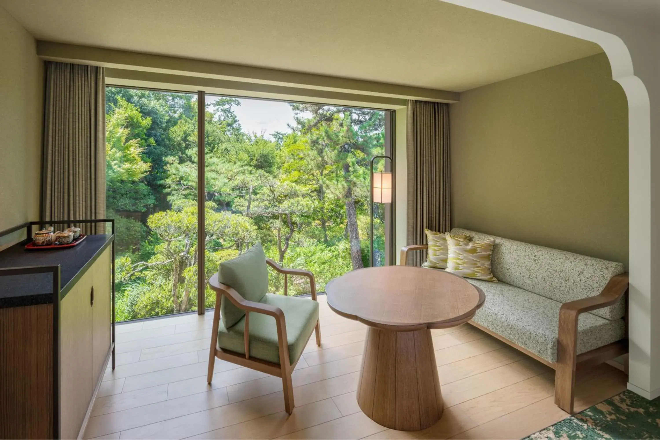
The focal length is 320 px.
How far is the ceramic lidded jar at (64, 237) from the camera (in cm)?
196.5
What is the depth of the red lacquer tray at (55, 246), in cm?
190.9
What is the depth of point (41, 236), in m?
1.934
